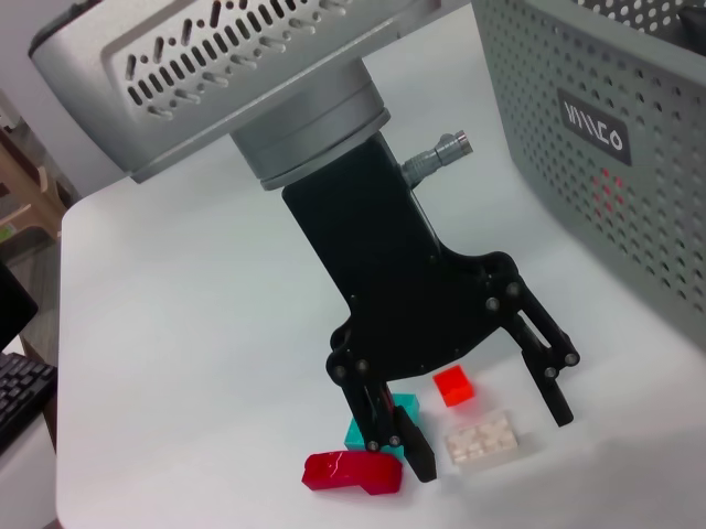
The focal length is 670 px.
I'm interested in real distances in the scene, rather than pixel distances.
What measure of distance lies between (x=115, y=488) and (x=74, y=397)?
3.86 inches

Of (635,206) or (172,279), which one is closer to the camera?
(635,206)

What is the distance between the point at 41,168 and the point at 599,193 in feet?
7.811

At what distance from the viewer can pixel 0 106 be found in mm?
3193

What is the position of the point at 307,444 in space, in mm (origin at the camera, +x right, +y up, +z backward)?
(-28, -93, -354)

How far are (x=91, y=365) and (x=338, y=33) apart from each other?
368 mm

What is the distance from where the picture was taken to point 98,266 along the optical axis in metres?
0.569

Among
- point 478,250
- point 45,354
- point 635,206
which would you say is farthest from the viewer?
point 45,354

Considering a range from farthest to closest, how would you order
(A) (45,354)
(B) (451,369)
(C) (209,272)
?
(A) (45,354) → (C) (209,272) → (B) (451,369)

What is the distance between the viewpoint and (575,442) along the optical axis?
302 millimetres

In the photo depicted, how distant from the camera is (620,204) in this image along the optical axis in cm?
30.8

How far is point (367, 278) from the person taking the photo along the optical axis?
0.796ft

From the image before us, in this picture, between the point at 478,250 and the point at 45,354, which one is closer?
the point at 478,250

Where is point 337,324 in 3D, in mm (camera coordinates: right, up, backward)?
(-14, -35, -413)

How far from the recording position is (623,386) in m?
0.314

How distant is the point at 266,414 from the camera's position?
1.245 feet

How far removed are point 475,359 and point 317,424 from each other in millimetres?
92

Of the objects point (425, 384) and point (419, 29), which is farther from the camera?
point (419, 29)

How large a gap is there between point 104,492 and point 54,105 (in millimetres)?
445

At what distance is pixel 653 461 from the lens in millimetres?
284

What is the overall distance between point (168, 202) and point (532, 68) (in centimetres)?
38.1

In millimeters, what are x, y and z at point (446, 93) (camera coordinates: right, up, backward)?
(74, 151, -578)

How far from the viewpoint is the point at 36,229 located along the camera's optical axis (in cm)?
237.3
